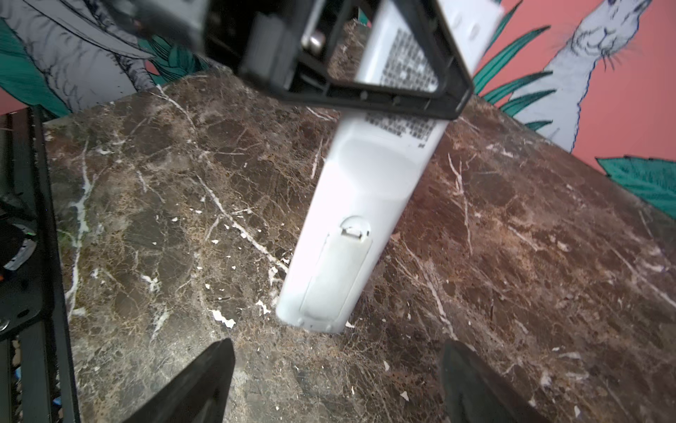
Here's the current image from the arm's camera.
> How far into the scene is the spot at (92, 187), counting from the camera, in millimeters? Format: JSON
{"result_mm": 348}
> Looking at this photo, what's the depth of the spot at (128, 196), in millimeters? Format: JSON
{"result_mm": 342}
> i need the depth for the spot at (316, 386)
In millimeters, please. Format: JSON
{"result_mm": 233}
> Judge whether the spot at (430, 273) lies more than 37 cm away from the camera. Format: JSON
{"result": false}
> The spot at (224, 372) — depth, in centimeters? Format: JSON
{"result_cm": 9}
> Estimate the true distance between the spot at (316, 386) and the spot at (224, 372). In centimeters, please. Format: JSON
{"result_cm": 18}
